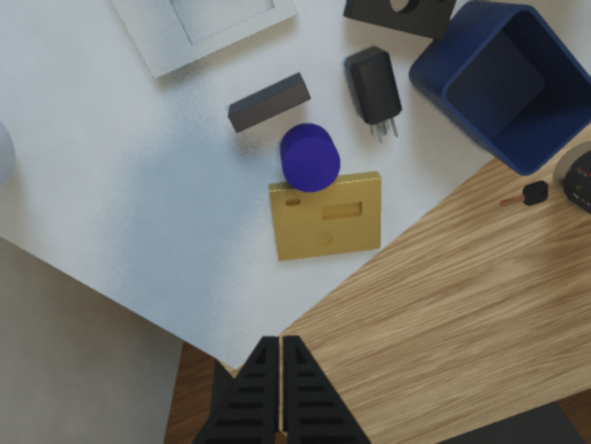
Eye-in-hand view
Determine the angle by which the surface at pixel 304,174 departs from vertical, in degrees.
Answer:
90 degrees.
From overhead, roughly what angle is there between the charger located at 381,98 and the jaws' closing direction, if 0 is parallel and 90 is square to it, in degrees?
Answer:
68 degrees.
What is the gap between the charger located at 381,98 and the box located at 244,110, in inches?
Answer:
1.2 inches.
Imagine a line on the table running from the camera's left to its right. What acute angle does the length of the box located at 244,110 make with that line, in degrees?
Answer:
24 degrees.
